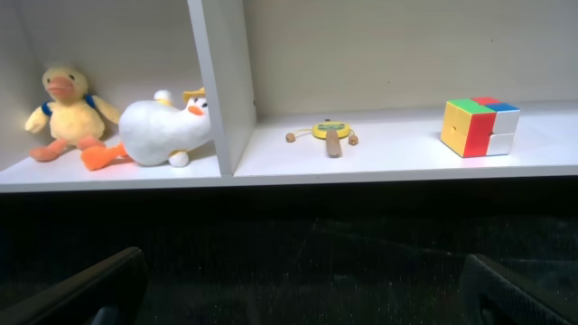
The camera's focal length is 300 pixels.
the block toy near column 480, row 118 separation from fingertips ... 0.289 m
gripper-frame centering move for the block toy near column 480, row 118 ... 0.192 m to the right, 0.026 m down
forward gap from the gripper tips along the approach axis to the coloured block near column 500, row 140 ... 0.217 m
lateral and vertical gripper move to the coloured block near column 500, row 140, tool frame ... 0.221 m to the right, 0.050 m down
